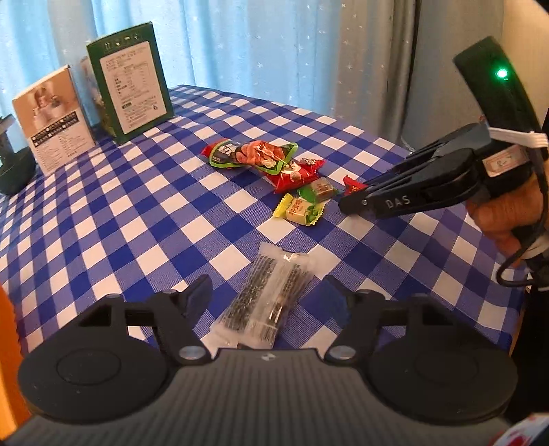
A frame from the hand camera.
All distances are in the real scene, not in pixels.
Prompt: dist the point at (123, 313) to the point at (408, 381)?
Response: Approximately 8.9 cm

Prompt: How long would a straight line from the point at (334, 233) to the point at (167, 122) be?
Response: Approximately 38.7 cm

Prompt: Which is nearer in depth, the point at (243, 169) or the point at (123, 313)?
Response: The point at (123, 313)

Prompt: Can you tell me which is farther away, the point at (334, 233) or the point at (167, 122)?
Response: The point at (167, 122)

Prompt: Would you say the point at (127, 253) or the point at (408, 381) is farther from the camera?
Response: The point at (127, 253)

